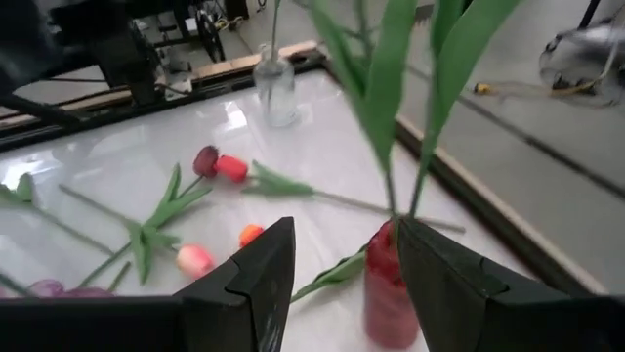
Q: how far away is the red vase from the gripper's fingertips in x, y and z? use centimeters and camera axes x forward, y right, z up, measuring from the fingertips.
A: (13.0, 4.7, -9.2)
